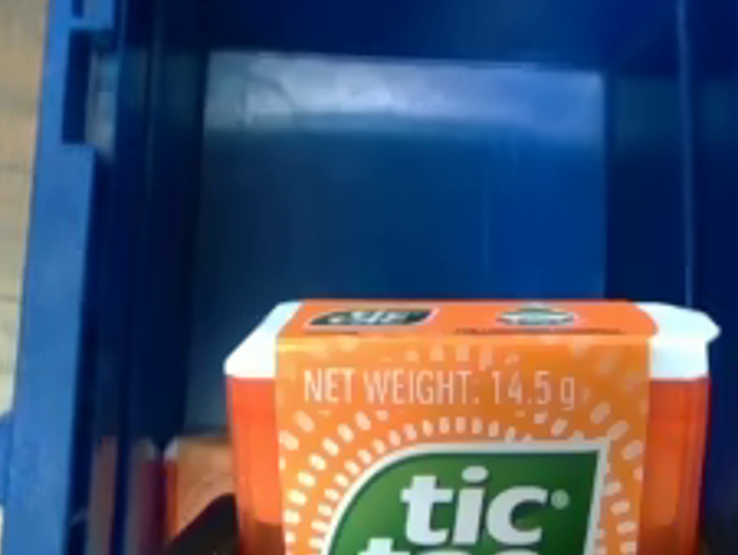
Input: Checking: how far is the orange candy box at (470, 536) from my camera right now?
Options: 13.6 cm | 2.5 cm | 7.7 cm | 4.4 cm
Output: 7.7 cm
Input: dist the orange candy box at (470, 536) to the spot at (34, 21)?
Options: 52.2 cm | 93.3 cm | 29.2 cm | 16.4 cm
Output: 16.4 cm
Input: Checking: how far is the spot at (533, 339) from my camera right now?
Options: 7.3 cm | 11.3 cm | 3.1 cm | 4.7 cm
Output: 7.3 cm
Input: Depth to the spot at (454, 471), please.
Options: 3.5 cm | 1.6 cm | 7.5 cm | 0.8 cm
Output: 7.5 cm
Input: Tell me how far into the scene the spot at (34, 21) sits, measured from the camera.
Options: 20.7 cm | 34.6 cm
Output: 20.7 cm
